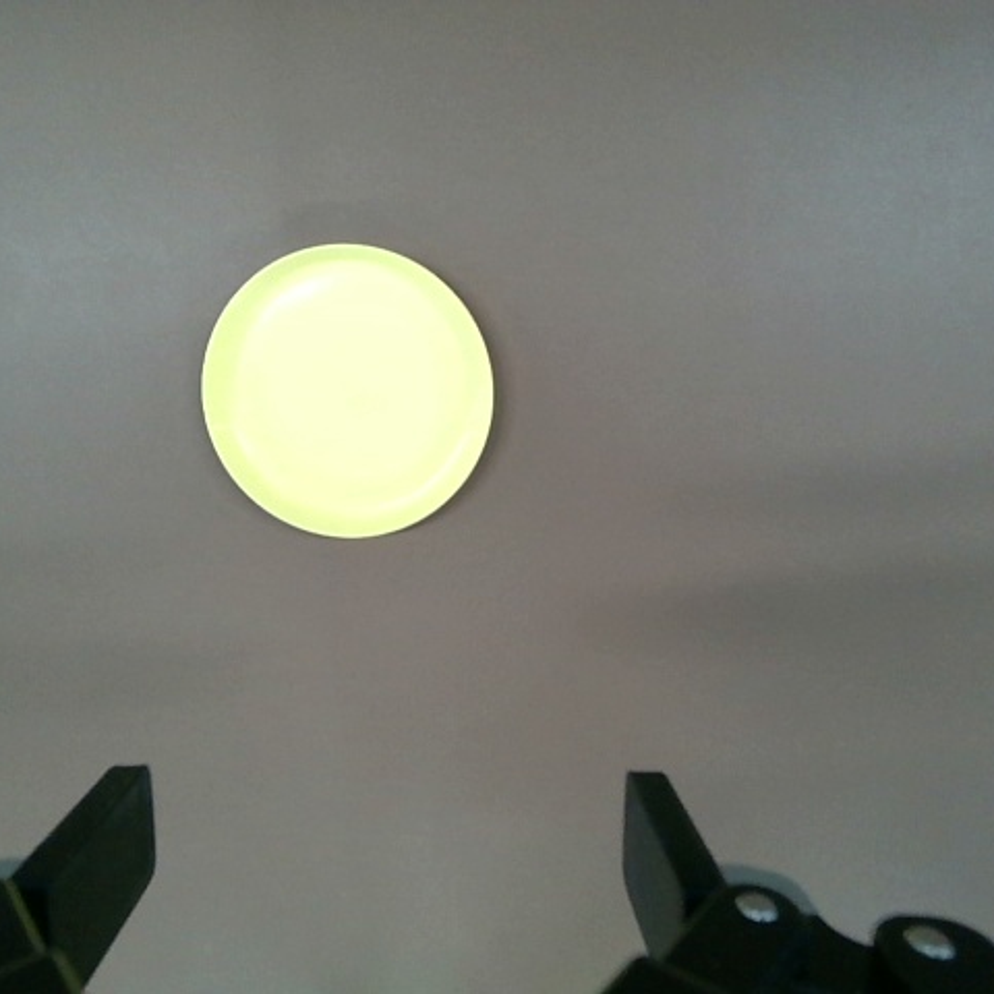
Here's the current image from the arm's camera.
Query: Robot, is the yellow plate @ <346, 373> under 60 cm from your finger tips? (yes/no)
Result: Yes
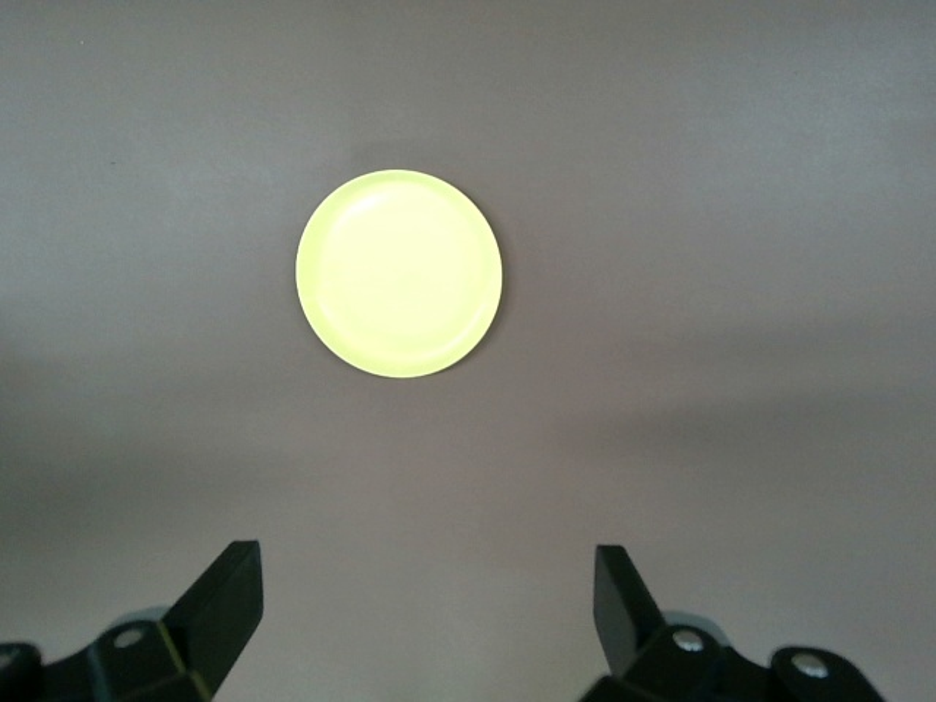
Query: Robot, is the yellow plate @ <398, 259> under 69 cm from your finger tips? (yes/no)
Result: Yes
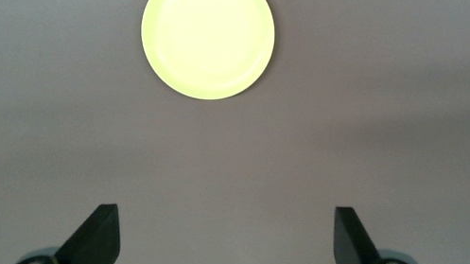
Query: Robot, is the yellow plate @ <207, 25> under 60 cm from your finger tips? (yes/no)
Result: Yes
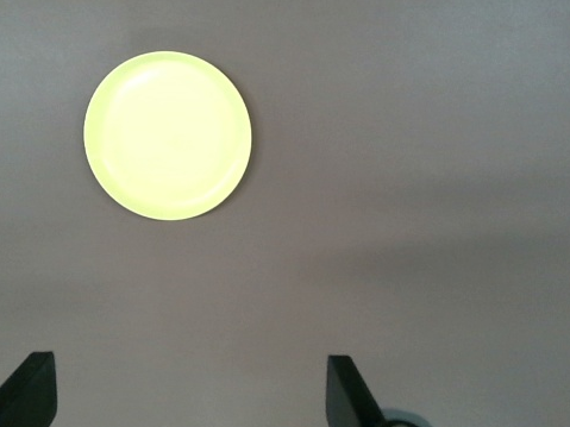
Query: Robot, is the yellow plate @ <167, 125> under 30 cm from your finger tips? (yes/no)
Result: No
